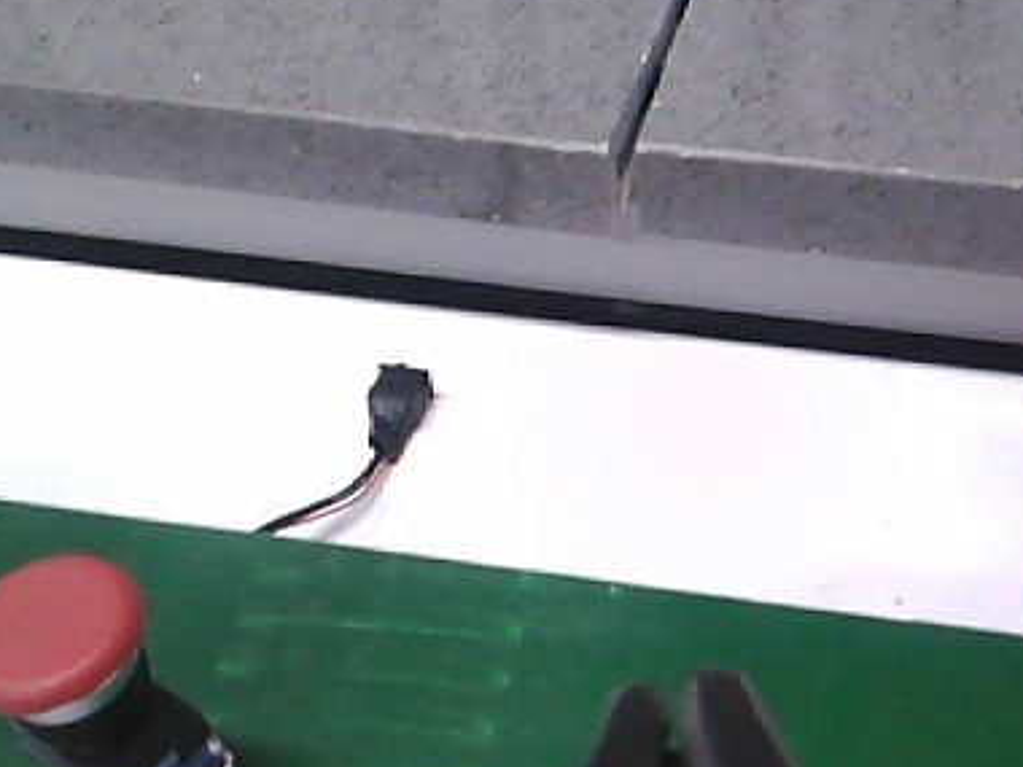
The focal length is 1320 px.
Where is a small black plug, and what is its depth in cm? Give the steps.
Location: (402, 394)
Opposite edges: (376, 450), (412, 369)
Apparent size = √((412 − 376)² + (450 − 369)²) = 89 px
Actual size ≈ 3.5 cm
Distance from the camera = focal length × actual size ÷ apparent size = 1320 × 3.5 ÷ 89 = 51.9 cm
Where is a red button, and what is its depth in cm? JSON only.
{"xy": [49, 631], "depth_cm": 26.8}
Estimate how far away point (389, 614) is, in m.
0.361
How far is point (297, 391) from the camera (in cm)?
52.2
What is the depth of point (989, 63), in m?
0.501
